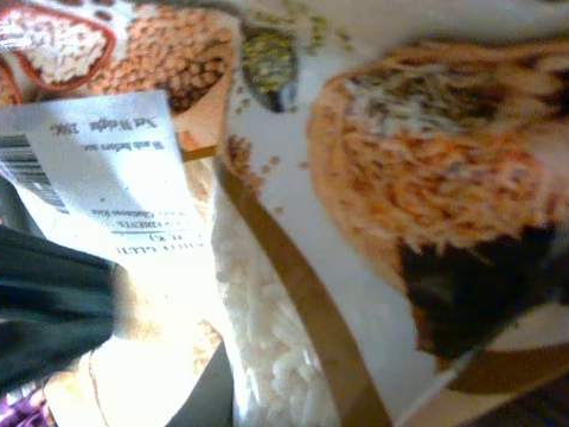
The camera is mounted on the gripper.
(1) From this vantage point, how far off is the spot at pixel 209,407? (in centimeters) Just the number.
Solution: 5.9
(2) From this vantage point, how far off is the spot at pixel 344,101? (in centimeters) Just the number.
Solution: 6.2
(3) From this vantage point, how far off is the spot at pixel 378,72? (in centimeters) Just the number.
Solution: 6.1
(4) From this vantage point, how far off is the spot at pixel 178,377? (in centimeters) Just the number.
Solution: 11.9
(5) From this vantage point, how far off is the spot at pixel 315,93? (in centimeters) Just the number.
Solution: 6.4
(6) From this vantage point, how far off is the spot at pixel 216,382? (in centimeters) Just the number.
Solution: 6.6
